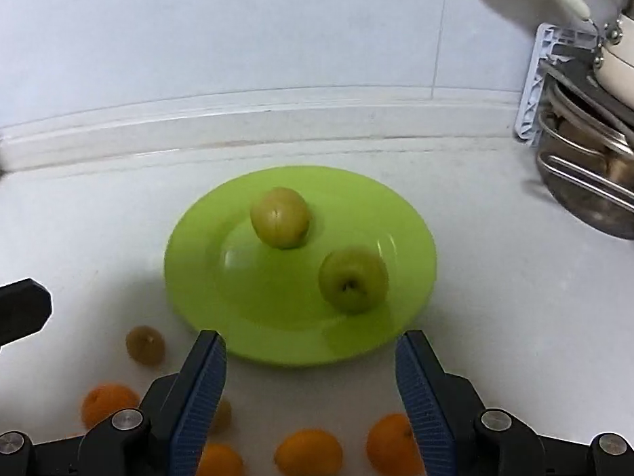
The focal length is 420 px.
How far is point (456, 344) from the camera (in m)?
0.29
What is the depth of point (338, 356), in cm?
26.7
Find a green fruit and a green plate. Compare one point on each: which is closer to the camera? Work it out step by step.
Green fruit: at (351, 273), depth ≈ 28.4 cm
Green plate: at (242, 288), depth ≈ 32.7 cm
Comparison: 28.4 < 32.7
Closer: green fruit
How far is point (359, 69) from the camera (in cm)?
46.3
